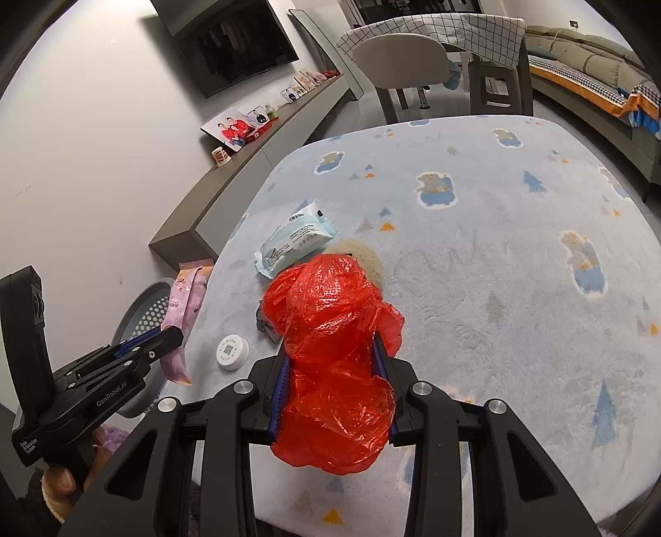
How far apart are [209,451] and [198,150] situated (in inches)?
52.43

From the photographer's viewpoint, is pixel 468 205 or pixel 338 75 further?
pixel 338 75

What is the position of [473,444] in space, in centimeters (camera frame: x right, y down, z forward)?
(4.7, 5.4, 6.1)

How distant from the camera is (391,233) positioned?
0.938ft

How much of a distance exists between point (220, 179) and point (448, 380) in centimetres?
100.3

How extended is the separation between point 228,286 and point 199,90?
131.4 cm

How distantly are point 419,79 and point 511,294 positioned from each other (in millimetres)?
912

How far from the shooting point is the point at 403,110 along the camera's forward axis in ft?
5.68

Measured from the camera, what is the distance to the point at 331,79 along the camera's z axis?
197.3 cm

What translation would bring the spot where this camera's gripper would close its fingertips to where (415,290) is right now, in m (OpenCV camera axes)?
(0.078, -0.029, 0.101)

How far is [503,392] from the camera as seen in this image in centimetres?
14.6

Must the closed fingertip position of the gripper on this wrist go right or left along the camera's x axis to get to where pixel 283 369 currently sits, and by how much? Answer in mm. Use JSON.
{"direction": "left", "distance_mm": 19}

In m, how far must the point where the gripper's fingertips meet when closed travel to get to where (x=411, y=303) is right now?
0.12

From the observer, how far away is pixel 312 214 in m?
0.30

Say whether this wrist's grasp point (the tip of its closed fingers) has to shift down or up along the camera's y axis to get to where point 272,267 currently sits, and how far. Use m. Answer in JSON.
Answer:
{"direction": "up", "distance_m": 0.054}

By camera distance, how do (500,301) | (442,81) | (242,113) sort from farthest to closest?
(242,113)
(442,81)
(500,301)

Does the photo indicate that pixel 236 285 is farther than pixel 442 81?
No

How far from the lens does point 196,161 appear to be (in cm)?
100.1

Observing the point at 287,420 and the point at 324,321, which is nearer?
the point at 287,420

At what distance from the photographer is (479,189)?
27.7 cm

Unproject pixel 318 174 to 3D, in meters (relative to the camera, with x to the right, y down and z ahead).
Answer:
(-0.025, -0.199, 0.441)

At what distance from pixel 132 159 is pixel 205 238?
0.53 m

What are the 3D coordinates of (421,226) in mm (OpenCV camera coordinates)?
(103, -64, 275)

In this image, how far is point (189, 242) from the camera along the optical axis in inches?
29.02

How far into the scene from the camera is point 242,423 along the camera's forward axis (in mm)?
64

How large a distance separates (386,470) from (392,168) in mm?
396

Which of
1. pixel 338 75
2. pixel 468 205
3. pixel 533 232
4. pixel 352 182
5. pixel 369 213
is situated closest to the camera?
pixel 533 232
